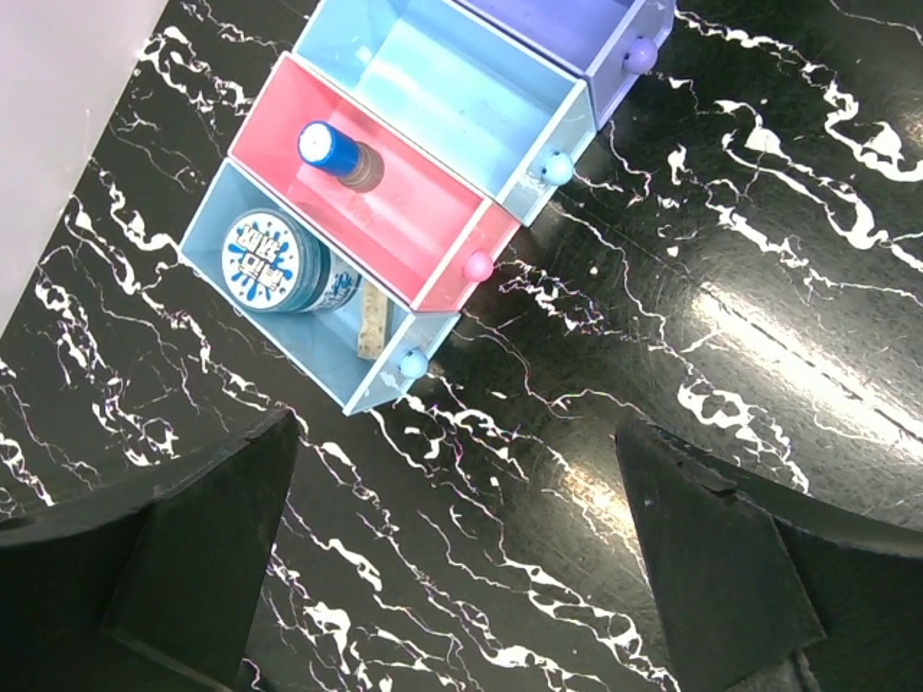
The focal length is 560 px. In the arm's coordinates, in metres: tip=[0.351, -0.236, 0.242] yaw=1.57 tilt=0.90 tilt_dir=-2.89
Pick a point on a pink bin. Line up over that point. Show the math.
Pink bin: at (424, 231)
Going straight down, the gripper lands at: (564, 381)
Error right in the image ≈ -0.096 m
Error up in the image ≈ 0.102 m
Image right, in the arm's axes = (cos(yaw), sin(yaw)) = (cos(1.57), sin(1.57)) = (0.001, 1.000)
Image up, in the arm's axes = (-sin(yaw), cos(yaw)) = (-1.000, 0.001)
Move = error right × image right + error up × image up = -0.096 × (0.001, 1.000) + 0.102 × (-1.000, 0.001) = (-0.102, -0.096) m
Target = tip + move = (0.351, -0.236) + (-0.102, -0.096) = (0.249, -0.332) m
Length of the move = √((-0.102)² + (-0.096)²) = 0.140 m
Already lined up (within 0.02 m)? 0.140 ≥ 0.02, so no
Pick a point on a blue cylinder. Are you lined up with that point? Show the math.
Blue cylinder: at (325, 147)
Going straight down, the gripper lands at: (564, 381)
Error right in the image ≈ -0.136 m
Error up in the image ≈ 0.141 m
Image right, in the arm's axes = (cos(yaw), sin(yaw)) = (cos(1.57), sin(1.57)) = (0.001, 1.000)
Image up, in the arm's axes = (-sin(yaw), cos(yaw)) = (-1.000, 0.001)
Move = error right × image right + error up × image up = -0.136 × (0.001, 1.000) + 0.141 × (-1.000, 0.001) = (-0.141, -0.136) m
Target = tip + move = (0.351, -0.236) + (-0.141, -0.136) = (0.210, -0.372) m
Length of the move = √((-0.141)² + (-0.136)²) = 0.196 m
Lined up (within 0.02 m)? 0.196 ≥ 0.02, so no
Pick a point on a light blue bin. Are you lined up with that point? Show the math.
Light blue bin: at (456, 85)
Going straight down, the gripper lands at: (564, 381)
Error right in the image ≈ -0.073 m
Error up in the image ≈ 0.199 m
Image right, in the arm's axes = (cos(yaw), sin(yaw)) = (cos(1.57), sin(1.57)) = (0.001, 1.000)
Image up, in the arm's axes = (-sin(yaw), cos(yaw)) = (-1.000, 0.001)
Move = error right × image right + error up × image up = -0.073 × (0.001, 1.000) + 0.199 × (-1.000, 0.001) = (-0.199, -0.073) m
Target = tip + move = (0.351, -0.236) + (-0.199, -0.073) = (0.152, -0.309) m
Length of the move = √((-0.199)² + (-0.073)²) = 0.212 m
Lined up (within 0.02 m)? 0.212 ≥ 0.02, so no
